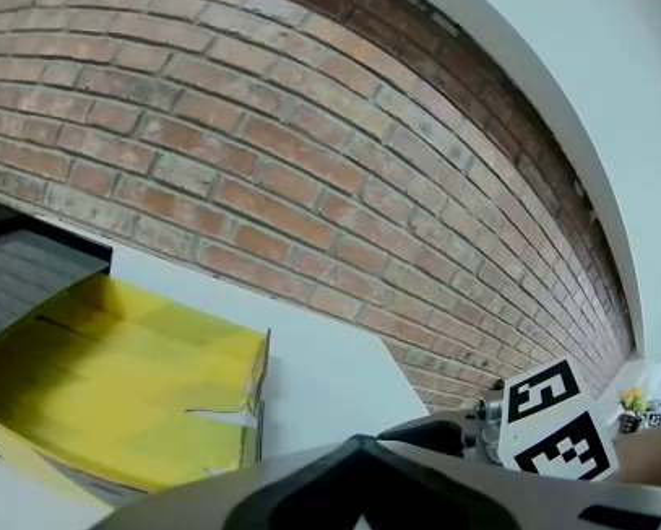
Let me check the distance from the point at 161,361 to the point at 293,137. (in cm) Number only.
40.2
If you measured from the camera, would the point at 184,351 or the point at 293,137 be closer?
point at 184,351
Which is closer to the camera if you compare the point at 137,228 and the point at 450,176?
point at 137,228
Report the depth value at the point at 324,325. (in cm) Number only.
48.6
